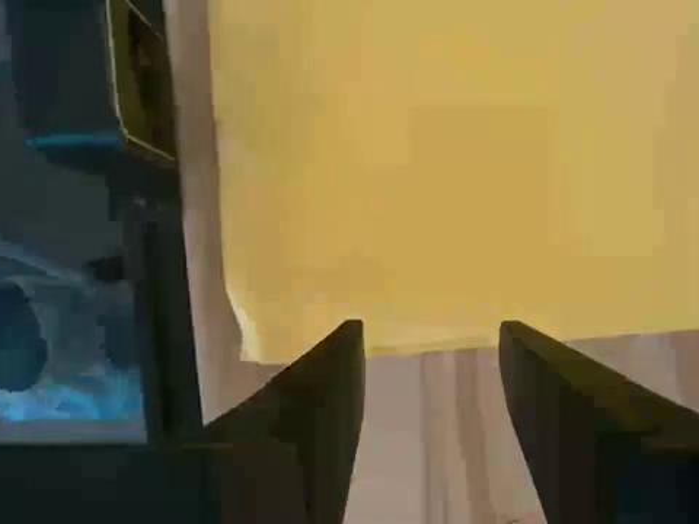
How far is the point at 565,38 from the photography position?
0.641ft

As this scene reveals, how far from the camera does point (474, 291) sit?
0.195 meters

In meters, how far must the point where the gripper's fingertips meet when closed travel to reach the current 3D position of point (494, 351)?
0.100

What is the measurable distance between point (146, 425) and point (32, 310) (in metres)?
0.062

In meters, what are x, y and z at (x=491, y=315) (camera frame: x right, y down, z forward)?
(0.061, 0.023, 0.196)

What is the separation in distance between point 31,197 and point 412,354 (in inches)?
6.31

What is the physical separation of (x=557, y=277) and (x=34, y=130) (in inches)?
7.48

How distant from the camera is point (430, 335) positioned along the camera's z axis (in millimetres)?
195

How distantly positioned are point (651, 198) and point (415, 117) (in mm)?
113

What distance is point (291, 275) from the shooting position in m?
0.191

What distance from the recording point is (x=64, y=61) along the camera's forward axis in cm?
13.4

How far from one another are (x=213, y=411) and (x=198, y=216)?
3.01 inches

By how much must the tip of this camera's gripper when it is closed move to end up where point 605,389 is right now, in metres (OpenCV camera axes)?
(0.017, 0.001, -0.039)

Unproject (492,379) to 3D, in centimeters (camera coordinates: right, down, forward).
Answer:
(6.2, 5.0, 19.7)

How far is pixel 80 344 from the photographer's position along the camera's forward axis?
0.636 ft

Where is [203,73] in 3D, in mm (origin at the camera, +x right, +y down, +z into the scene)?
(-56, -72, 187)

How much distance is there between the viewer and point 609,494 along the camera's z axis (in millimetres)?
61

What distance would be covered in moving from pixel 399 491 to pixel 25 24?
20.1 centimetres

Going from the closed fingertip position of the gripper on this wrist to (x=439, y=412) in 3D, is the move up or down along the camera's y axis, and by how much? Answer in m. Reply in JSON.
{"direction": "down", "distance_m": 0.045}

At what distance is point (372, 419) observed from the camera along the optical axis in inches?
7.65

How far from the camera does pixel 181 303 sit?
0.188 meters

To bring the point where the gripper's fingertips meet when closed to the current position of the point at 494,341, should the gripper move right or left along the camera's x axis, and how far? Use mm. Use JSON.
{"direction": "right", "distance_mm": 40}
